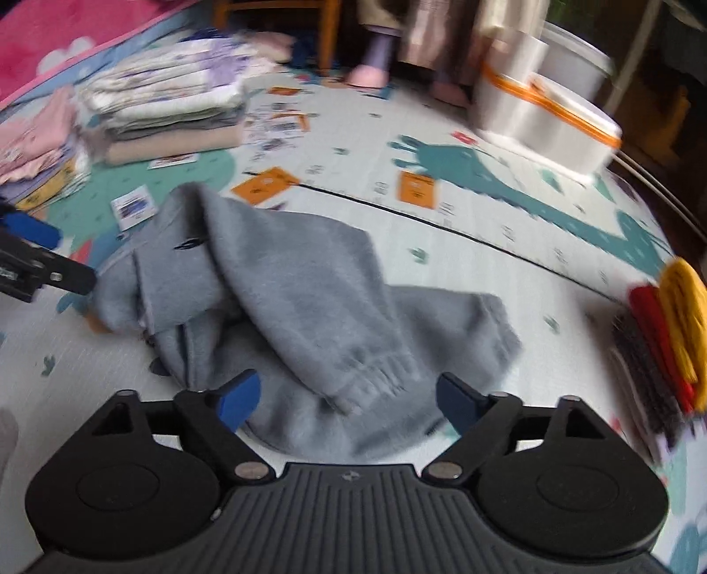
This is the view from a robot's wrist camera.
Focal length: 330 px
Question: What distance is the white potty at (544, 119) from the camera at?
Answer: 56.5 centimeters.

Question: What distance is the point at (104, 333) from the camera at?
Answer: 26.8 centimeters.

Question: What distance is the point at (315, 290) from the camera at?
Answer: 26.3 centimeters.

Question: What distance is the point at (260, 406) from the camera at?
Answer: 21.9 centimeters.

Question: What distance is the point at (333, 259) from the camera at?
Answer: 29.4 centimeters.

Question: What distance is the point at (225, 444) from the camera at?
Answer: 6.4 centimeters.

